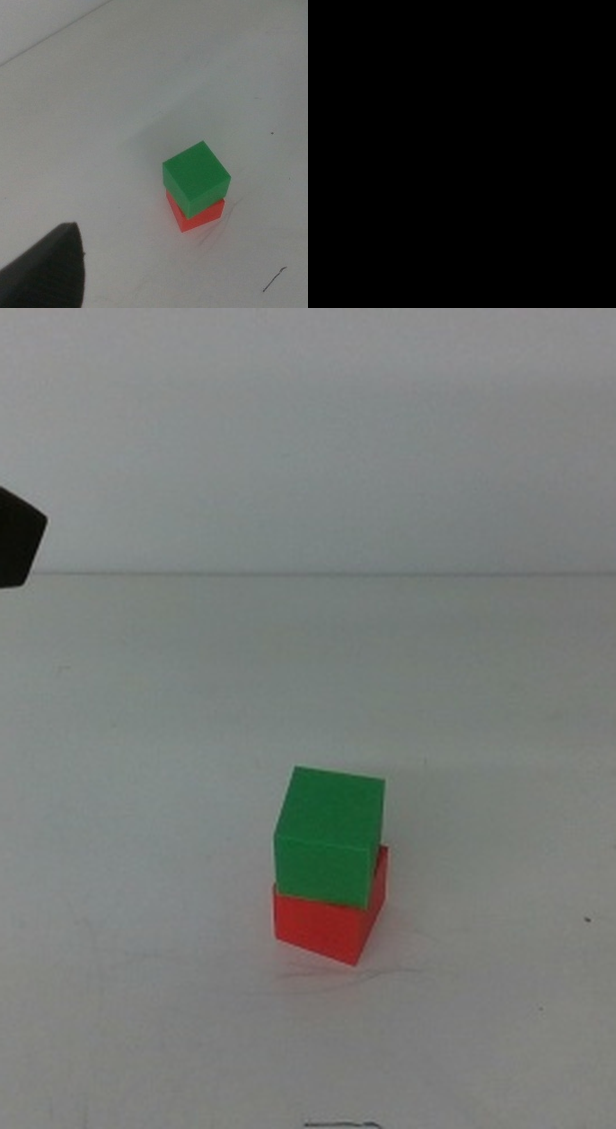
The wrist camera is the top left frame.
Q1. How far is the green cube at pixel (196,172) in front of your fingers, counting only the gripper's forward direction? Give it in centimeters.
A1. 27.1 cm.

